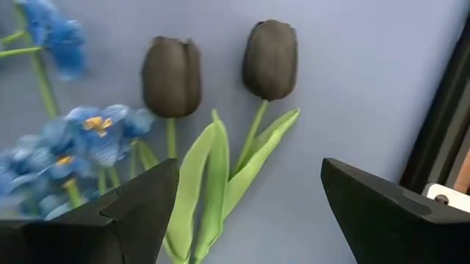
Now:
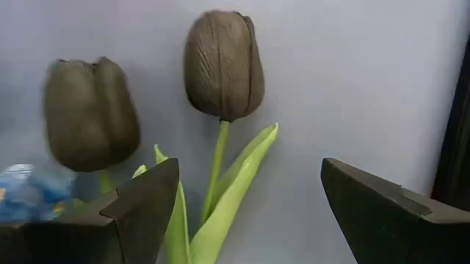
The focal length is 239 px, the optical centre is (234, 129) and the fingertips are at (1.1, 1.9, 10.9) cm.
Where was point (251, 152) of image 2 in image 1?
[276, 128]
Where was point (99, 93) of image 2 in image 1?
[186, 65]
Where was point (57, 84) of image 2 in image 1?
[158, 54]
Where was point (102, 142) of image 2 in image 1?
[182, 101]
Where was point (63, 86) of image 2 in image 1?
[163, 56]
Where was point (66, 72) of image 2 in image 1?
[166, 46]
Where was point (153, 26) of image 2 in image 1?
[223, 21]
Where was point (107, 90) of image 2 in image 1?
[191, 64]
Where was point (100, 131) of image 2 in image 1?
[182, 93]
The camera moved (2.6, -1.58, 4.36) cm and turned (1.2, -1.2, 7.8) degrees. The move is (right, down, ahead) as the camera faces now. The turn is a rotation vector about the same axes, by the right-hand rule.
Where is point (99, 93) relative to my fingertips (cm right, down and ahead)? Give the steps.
Same point in image 1: (186, 65)
Lens distortion: small
Without the rotation = (186, 65) rotated by (-1.2, 1.2, -7.8) degrees = (184, 77)
Shift in x = 184 - 99 = 85 px
Pixels from centre = 184 - 234 = -50 px
Depth = (focal length * move right - pixels from centre * move ahead) / shift = (239 * 2.6 - (-50) * 4.36) / 85 = (621.4 - (-218)) / 85 = 839.4 / 85 = 9.9 cm
Right of the camera = (x - centre x) * depth / focal length = (99 - 234) * 9.9 / 239 = -5.6 cm
Down from the camera = (y - centre y) * depth / focal length = (93 - 129) * 9.9 / 239 = -1.5 cm
Offset = (right, down, depth) - fingertips = (-5.6, -1.5, 9.9) - (1.1, 1.9, 10.9) = (-6.7, -3.4, -1.0) cm
Between the fingers? no
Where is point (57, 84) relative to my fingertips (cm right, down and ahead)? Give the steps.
Same point in image 1: (158, 54)
Lens distortion: small
Without the rotation = (158, 54) rotated by (-1.2, 1.2, -7.8) degrees = (155, 70)
Shift in x = 155 - 57 = 98 px
Pixels from centre = 155 - 234 = -79 px
Depth = (focal length * move right - pixels from centre * move ahead) / shift = (239 * 2.6 - (-79) * 4.36) / 98 = (621.4 - (-344.44)) / 98 = 965.84 / 98 = 9.9 cm
Right of the camera = (x - centre x) * depth / focal length = (57 - 234) * 9.9 / 239 = -7.3 cm
Down from the camera = (y - centre y) * depth / focal length = (84 - 129) * 9.9 / 239 = -1.9 cm
Offset = (right, down, depth) - fingertips = (-7.3, -1.9, 9.9) - (1.1, 1.9, 10.9) = (-8.4, -3.8, -1.0) cm
Between the fingers? no
